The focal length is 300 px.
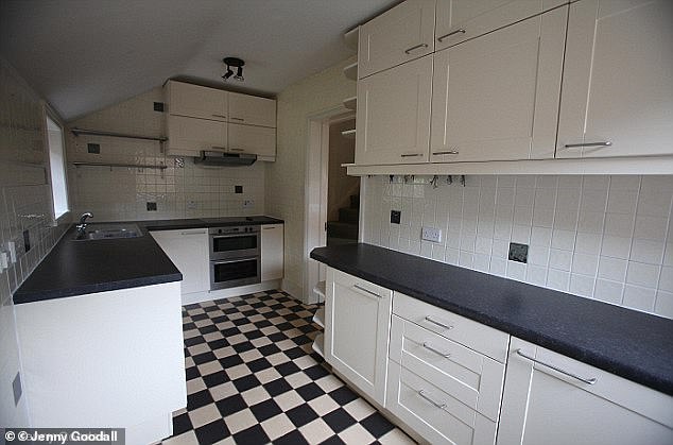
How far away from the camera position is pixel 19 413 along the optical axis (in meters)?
1.12

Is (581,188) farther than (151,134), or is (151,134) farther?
(151,134)

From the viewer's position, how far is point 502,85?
1.35 meters

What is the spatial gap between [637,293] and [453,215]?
0.88 metres

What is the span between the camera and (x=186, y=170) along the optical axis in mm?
3557

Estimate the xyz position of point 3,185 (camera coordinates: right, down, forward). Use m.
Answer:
(-1.22, -0.14, 1.12)

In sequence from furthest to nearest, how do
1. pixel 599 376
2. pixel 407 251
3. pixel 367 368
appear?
pixel 407 251 > pixel 367 368 > pixel 599 376

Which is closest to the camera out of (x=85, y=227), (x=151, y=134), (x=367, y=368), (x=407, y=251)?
(x=367, y=368)

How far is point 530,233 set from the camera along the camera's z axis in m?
1.56

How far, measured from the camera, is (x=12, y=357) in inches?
43.6

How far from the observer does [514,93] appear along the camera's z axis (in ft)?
4.30

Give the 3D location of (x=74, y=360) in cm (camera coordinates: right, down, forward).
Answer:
(-112, 59, 130)

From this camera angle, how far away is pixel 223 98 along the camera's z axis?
338cm

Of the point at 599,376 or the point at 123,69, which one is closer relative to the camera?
the point at 599,376

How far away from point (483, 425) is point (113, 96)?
140 inches

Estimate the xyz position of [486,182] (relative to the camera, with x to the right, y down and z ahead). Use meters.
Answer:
(0.85, -0.23, 1.73)

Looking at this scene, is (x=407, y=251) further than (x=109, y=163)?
No

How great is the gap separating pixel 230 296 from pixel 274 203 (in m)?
1.25

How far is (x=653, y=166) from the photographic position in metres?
1.00

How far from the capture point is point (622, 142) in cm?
104

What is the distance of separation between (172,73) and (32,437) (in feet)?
9.51

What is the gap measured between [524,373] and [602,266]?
64 cm

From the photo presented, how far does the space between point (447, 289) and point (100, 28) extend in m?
2.00
